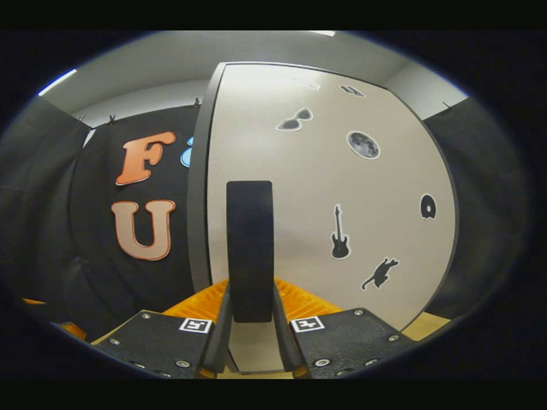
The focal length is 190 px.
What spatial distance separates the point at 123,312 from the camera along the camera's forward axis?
0.472 meters

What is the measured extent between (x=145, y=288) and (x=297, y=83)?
87.9cm

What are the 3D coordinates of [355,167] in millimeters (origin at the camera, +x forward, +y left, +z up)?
(186, -94, 47)

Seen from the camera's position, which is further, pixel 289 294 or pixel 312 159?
pixel 312 159

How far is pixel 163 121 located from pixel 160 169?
0.306 metres

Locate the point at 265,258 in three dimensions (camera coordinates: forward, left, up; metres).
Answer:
(0.123, 0.005, -0.043)

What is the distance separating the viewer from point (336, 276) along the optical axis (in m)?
0.159

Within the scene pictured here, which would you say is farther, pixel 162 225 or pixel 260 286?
pixel 162 225

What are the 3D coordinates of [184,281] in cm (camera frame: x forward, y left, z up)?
(56.4, 32.6, -32.6)

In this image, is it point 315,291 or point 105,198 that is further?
point 105,198

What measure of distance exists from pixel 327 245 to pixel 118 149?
940 mm

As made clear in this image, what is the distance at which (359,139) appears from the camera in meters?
0.199

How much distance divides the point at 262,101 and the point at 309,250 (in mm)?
206

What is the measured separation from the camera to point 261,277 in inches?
4.77

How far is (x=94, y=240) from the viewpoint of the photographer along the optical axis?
49.8 centimetres

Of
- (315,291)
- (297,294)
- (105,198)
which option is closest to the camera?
(297,294)

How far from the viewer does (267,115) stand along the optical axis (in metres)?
0.191

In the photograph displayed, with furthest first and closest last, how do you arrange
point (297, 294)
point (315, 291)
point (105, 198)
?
point (105, 198), point (315, 291), point (297, 294)

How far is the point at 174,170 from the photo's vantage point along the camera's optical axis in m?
0.619

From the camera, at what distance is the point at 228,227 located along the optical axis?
0.123 m

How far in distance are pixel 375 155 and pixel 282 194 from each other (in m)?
0.138

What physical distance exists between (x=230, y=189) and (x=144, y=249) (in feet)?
2.144

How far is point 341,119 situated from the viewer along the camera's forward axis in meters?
0.205
